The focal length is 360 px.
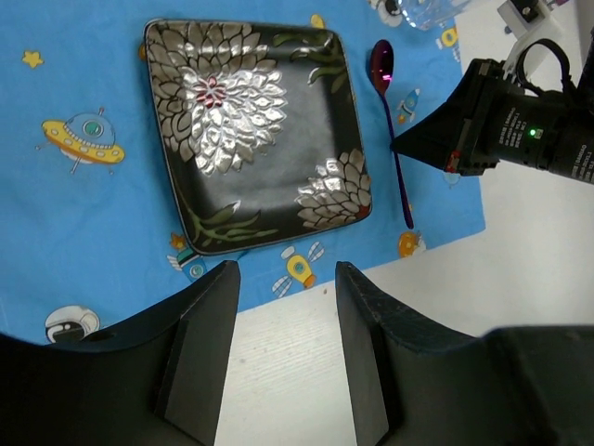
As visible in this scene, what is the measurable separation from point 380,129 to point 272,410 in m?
0.316

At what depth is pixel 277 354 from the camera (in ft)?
1.153

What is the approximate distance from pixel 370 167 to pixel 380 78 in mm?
100

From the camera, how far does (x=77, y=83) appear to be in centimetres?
27.5

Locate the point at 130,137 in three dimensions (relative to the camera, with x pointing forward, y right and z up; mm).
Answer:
(291, -136, 73)

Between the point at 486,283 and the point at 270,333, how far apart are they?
0.322 meters

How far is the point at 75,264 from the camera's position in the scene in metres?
0.273

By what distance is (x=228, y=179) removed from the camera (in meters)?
0.322

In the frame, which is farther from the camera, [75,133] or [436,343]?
[75,133]

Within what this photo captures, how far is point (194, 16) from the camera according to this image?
315 millimetres

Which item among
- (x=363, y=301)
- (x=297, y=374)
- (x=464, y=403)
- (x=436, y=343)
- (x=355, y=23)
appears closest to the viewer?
(x=464, y=403)

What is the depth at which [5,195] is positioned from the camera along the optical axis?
25.4 cm

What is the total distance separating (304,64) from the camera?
0.352 m

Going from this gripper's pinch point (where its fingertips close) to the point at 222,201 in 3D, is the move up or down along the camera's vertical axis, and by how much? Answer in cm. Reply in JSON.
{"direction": "up", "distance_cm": 4.0}

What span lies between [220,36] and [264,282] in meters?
0.221

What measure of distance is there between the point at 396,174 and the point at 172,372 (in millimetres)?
384

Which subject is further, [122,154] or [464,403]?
[122,154]

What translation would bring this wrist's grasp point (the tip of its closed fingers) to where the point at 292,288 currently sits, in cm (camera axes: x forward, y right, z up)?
(20.9, -0.1, -4.3)

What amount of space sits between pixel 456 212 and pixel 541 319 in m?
0.252

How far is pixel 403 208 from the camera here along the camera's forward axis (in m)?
0.424

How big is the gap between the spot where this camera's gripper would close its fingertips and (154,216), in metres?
0.190

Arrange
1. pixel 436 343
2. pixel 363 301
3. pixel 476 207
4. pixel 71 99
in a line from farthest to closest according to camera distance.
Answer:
pixel 476 207, pixel 71 99, pixel 363 301, pixel 436 343

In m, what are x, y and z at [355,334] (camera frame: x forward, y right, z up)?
(0.101, 0.015, -0.030)

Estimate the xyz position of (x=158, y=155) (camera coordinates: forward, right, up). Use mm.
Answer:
(300, -117, 60)

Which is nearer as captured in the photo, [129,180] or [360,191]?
[129,180]

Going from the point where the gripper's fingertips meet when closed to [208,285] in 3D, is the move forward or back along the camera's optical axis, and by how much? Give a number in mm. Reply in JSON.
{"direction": "back", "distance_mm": 38}

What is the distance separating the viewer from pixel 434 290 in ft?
1.474
